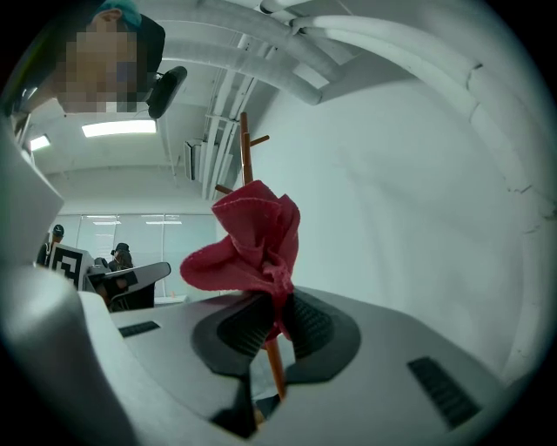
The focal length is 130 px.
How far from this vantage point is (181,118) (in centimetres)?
130.6

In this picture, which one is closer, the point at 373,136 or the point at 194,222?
the point at 373,136

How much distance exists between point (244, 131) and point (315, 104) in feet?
1.886

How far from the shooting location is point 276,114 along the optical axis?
1.002 meters

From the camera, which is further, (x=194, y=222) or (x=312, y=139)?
(x=194, y=222)

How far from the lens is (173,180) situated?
2115 mm

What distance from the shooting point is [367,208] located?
0.464 meters

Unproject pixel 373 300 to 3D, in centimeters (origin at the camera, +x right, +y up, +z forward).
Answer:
(38.5, -32.0, 43.1)

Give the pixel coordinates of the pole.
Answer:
[245,152]

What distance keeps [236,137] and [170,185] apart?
5.252 feet

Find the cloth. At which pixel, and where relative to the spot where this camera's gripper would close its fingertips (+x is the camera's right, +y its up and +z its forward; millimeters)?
[248, 245], offset (-17, 36, -11)

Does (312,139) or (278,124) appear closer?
(312,139)

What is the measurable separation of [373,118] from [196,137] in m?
2.349

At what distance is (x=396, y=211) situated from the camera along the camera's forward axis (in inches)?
14.68

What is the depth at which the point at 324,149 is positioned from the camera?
62.4 centimetres

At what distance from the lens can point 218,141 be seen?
1.521 m

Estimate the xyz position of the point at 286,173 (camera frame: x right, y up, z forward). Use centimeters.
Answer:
(4.5, 35.0, 90.6)

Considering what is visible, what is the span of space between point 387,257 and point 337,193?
0.345 metres

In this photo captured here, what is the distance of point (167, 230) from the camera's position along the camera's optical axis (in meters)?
1.930
